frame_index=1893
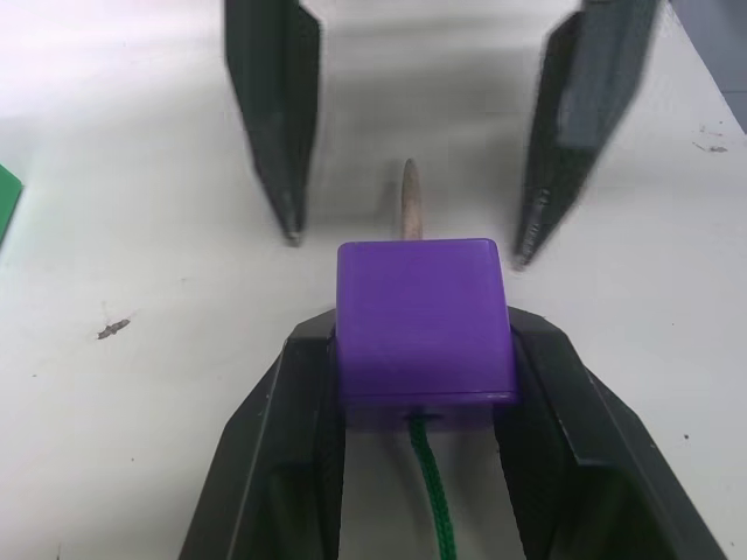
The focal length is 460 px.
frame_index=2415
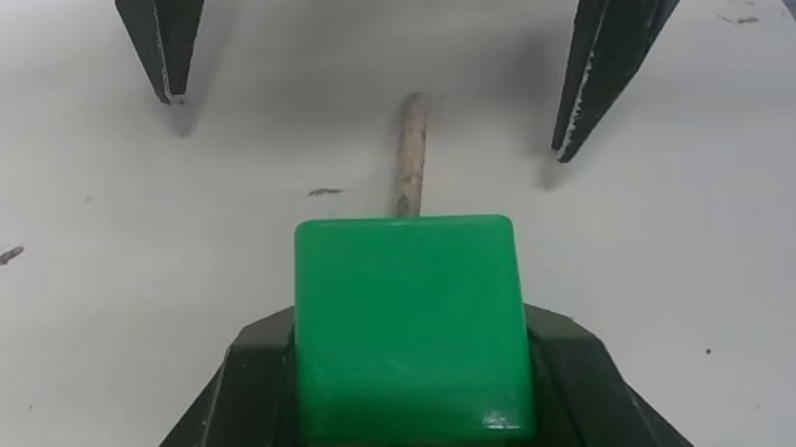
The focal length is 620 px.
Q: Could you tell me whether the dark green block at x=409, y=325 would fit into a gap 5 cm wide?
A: Yes
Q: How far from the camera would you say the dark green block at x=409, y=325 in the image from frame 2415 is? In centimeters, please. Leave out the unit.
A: 7.4
